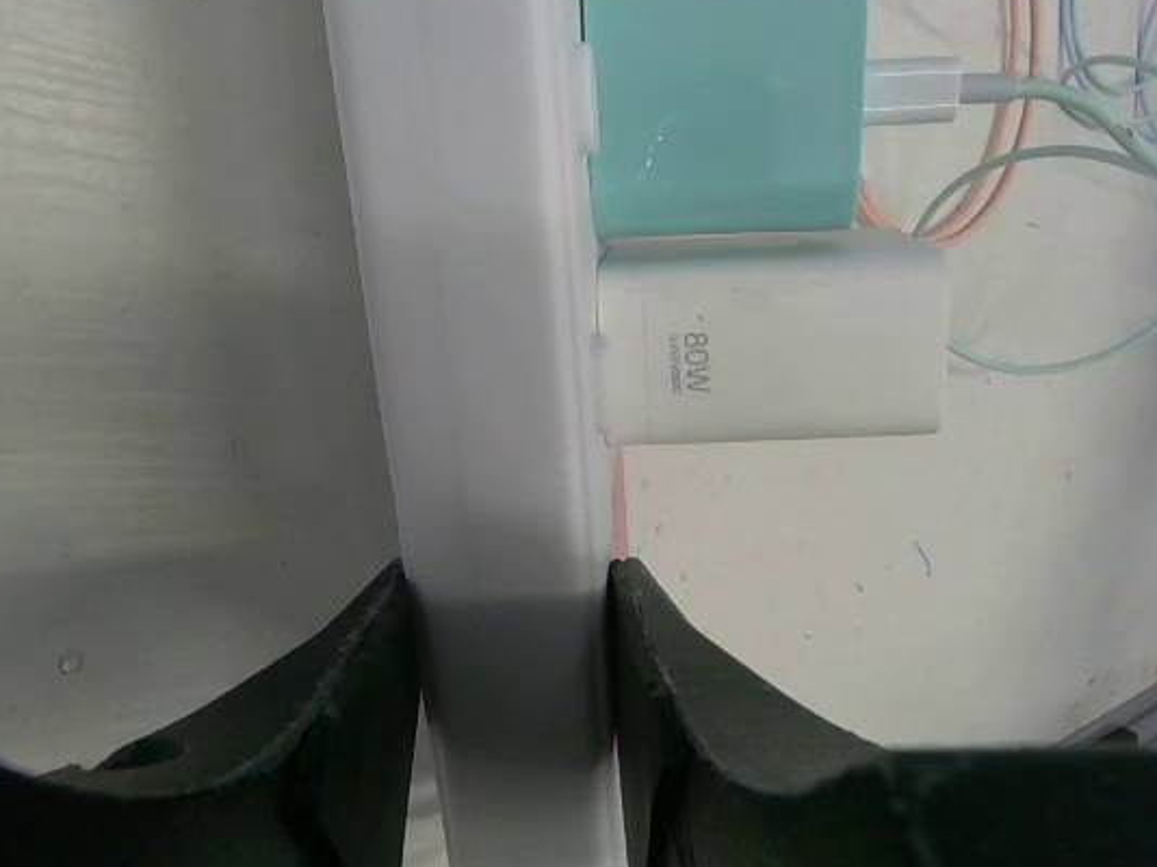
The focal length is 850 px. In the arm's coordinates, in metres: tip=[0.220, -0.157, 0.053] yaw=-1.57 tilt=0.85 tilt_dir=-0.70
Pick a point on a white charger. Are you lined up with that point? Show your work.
White charger: pixel (763, 337)
Spot straight below the gripper: (400, 501)
Error right in the picture ≈ 0.024 m
Error up in the picture ≈ 0.042 m
Picture right, in the arm's axes = (cos(yaw), sin(yaw)) = (cos(-1.57), sin(-1.57)) = (0.001, -1.000)
Picture up, in the arm's axes = (-sin(yaw), cos(yaw)) = (1.000, 0.001)
Move = error right × picture right + error up × picture up = 0.024 × (0.001, -1.000) + 0.042 × (1.000, 0.001) = (0.042, -0.024) m
Target = tip + move = (0.220, -0.157) + (0.042, -0.024) = (0.262, -0.181) m
Distance to move = √(0.042² + (-0.024)²) = 0.048 m
Lined up (within 0.02 m)? 0.048 ≥ 0.02, so no
